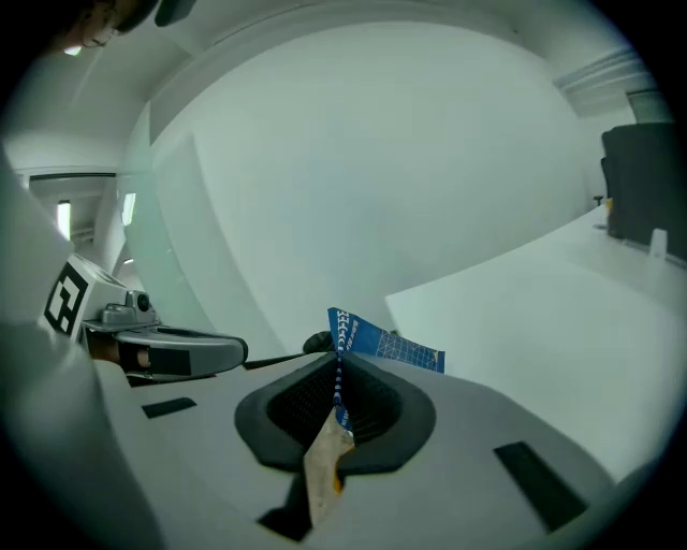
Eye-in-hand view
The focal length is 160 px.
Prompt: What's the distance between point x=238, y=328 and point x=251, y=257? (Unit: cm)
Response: 68.6

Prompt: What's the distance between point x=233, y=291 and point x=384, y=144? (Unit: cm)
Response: 148.8

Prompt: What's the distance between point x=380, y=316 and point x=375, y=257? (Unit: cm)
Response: 43.2

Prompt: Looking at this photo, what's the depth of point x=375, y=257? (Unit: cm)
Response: 100.2

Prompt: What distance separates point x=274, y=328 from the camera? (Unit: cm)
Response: 121.0

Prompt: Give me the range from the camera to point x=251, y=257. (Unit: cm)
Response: 105.8

